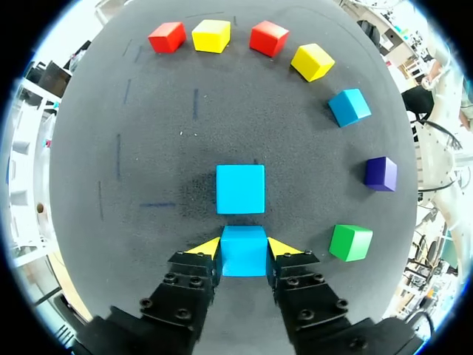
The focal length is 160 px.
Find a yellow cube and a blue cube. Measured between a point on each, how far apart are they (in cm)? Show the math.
Yellow cube: at (312, 62), depth ≈ 10.6 cm
Blue cube: at (240, 183), depth ≈ 9.5 cm
Difference across the image ≈ 13.3 cm
Depth difference = 10.6 − 9.5 = 1.1 cm
Distance = √(difference across the image² + depth difference²) = √(13.3² + 1.1²) = 13.3 cm
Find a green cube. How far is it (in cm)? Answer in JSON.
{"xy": [350, 239], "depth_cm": 10.5}
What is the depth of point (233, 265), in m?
0.09
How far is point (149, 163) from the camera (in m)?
0.12
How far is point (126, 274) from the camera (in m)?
0.11
